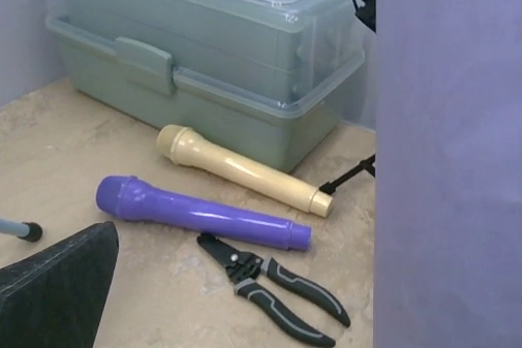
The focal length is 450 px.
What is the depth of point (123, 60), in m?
0.572
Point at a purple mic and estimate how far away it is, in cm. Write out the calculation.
Pixel: (131, 200)
Endpoints: (97, 192), (310, 231)
Apparent span = √((310 − 97)² + (231 − 192)²) = 217 px
Physical span ≈ 23.0 cm
Depth = focal length × physical span ÷ apparent span = 450 × 23.0 ÷ 217 = 47.7 cm
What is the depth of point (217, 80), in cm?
52.2
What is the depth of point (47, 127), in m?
0.631
